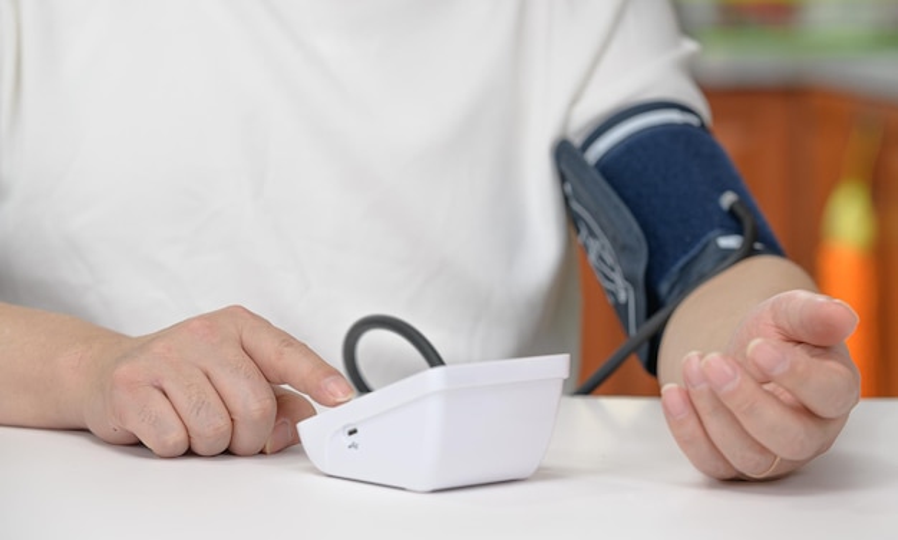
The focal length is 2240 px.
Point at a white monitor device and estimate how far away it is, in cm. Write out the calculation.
Location: (445, 427)
Endpoints: (307, 453), (560, 398)
Apparent size = √((560 - 307)² + (453 - 398)²) = 259 px
Real size ≈ 13.5 cm
Distance from the camera = focal length × real size / apparent size = 2240 × 13.5 / 259 = 116.8 cm
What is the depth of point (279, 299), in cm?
163.7
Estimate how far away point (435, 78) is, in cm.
167.8
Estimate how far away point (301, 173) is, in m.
1.638
